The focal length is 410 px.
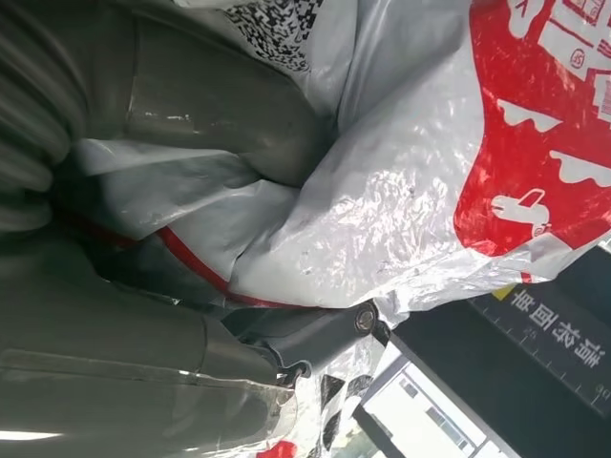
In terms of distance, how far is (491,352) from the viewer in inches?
10.02

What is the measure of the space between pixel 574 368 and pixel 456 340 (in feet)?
0.23

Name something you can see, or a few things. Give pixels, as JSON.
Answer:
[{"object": "package", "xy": [506, 143]}]

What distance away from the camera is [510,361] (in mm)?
249

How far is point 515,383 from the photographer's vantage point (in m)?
0.24

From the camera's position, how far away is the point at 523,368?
0.24 metres

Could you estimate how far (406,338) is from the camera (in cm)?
27.5

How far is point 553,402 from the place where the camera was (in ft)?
0.76

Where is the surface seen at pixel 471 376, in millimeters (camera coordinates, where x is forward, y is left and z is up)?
(251, -105, -94)

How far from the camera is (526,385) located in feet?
0.79

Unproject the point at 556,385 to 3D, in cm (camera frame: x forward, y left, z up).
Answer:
(23.4, -15.1, -9.5)

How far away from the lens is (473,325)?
0.27 metres

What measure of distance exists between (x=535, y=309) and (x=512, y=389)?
0.184 feet
